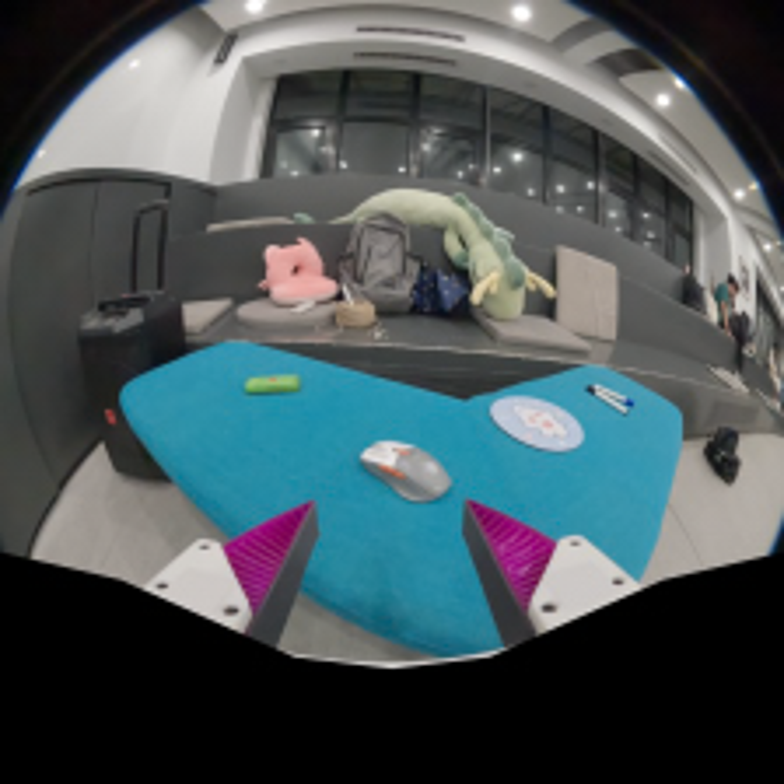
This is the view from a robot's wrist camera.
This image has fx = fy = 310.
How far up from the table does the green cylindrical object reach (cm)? 2.3
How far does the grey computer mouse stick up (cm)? 3.7
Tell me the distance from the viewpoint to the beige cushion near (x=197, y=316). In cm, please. 100.5
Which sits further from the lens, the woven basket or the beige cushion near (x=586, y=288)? beige cushion
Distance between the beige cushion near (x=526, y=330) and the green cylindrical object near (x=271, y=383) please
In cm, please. 96.8
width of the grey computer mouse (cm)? 5.9
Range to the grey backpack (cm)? 119.5
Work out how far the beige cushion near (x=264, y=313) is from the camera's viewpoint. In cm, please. 105.2
